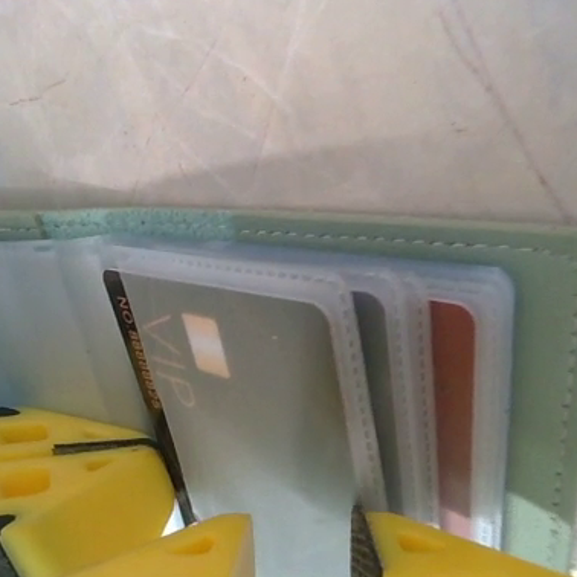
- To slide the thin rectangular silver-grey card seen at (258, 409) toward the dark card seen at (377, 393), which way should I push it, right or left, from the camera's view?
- right
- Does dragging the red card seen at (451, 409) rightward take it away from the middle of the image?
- yes
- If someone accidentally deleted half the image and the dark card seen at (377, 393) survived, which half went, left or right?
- left
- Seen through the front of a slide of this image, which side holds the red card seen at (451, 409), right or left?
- right
